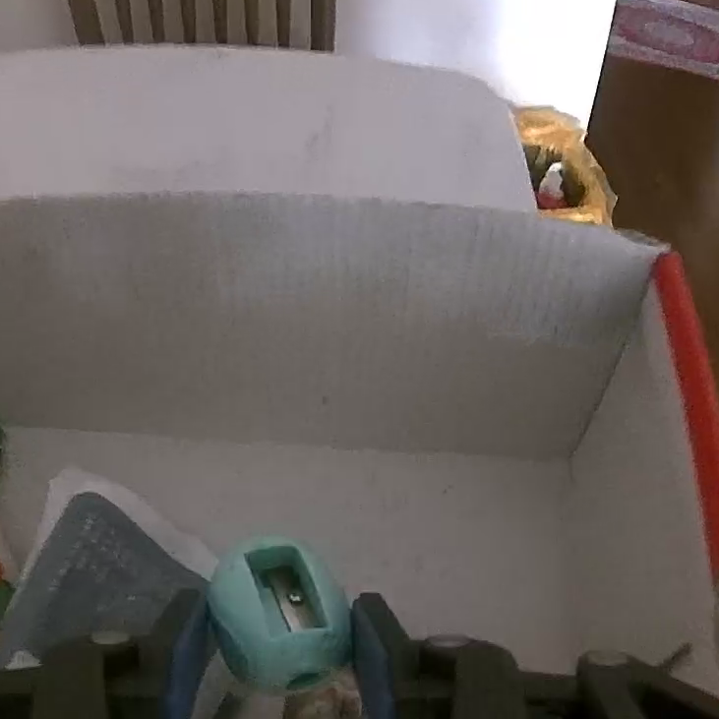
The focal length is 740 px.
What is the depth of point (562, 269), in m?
0.191
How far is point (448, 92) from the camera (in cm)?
40.9
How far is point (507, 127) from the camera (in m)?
0.389
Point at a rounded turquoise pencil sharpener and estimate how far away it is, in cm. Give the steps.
Position in the image: (279, 612)
Opposite edges: (258, 538), (302, 688)
Span in pixels = √((302 − 258)² + (688 − 538)²) = 156 px
Physical span ≈ 3.1 cm
Distance = focal length × physical span / span in pixels = 740 × 3.1 / 156 = 14.7 cm
